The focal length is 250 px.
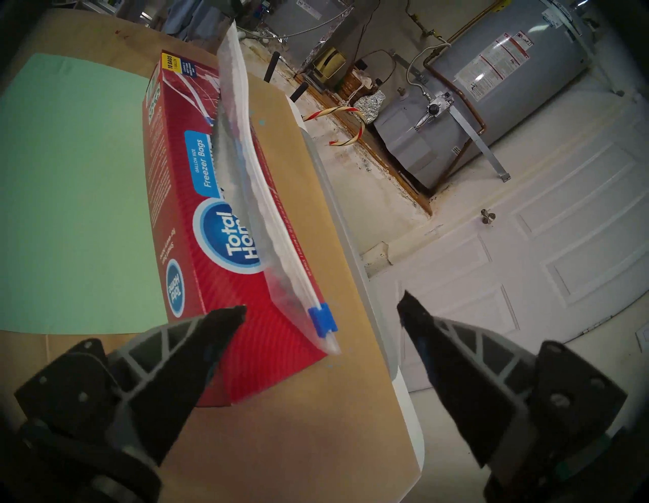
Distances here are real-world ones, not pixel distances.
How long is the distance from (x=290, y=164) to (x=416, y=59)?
1775mm

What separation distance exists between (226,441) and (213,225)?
0.139 meters

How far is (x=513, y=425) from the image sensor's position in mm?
49

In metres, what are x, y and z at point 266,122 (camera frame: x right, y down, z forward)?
(-0.083, -0.188, 0.362)

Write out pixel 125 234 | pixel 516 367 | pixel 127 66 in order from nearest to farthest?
pixel 516 367
pixel 125 234
pixel 127 66

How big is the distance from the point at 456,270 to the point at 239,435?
124.9cm

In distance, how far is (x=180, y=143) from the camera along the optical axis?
0.163 m

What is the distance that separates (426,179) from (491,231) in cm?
54.5

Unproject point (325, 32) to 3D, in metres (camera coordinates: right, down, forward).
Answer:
(0.024, -1.115, 1.137)

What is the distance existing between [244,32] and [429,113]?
41.47 inches

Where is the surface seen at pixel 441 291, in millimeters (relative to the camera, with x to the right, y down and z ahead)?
(586, 217, 1164)

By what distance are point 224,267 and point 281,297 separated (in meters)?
0.036

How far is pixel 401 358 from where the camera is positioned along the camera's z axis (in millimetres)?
1080

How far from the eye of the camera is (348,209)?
1587 millimetres

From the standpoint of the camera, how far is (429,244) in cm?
144.0

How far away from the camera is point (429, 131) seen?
129.5 centimetres

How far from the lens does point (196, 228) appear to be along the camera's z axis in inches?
5.48

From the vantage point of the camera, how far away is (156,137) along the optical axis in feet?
0.580

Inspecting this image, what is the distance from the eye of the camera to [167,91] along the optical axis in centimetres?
18.2

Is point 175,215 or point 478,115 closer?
point 175,215

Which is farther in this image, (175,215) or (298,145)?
(298,145)

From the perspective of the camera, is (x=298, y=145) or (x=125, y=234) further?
(x=298, y=145)

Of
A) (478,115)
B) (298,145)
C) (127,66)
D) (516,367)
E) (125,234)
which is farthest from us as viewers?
(478,115)
